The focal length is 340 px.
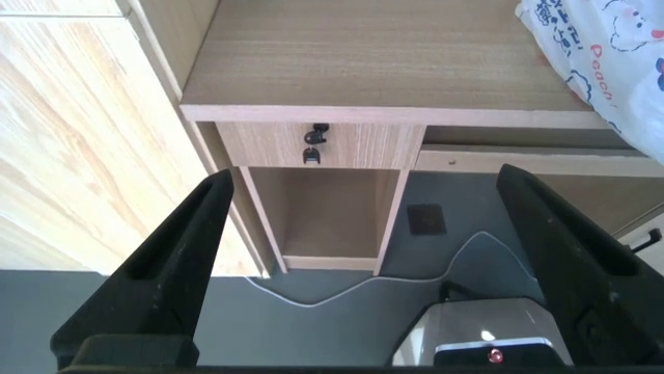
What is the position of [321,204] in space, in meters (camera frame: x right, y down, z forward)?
(-0.033, 0.026, 1.087)

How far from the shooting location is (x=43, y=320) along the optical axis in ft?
3.39

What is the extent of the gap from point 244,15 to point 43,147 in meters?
0.37

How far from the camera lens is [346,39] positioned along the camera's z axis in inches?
20.76

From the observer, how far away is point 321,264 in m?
1.06

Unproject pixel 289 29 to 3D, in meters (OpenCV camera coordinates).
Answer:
(-0.065, -0.257, 0.539)

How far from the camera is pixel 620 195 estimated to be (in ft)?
2.58

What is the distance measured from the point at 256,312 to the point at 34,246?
58.5cm

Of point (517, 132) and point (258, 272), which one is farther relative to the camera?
point (258, 272)

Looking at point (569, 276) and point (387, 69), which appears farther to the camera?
point (387, 69)

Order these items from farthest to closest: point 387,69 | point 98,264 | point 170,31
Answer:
point 98,264, point 387,69, point 170,31

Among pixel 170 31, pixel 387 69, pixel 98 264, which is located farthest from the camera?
pixel 98 264

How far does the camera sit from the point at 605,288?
8.0cm

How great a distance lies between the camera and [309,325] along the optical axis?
101.7cm

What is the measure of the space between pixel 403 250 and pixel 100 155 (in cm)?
87.3

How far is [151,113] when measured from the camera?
47.1 centimetres

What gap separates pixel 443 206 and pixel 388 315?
16.90 inches

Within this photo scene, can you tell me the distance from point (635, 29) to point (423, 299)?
0.85m

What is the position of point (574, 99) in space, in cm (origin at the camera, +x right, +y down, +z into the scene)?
(32.1, -12.8, 46.1)

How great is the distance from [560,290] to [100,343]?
11.2 centimetres

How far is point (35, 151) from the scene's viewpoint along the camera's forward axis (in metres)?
0.55

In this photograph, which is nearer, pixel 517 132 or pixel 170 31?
pixel 170 31

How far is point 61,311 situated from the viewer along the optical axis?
3.447ft
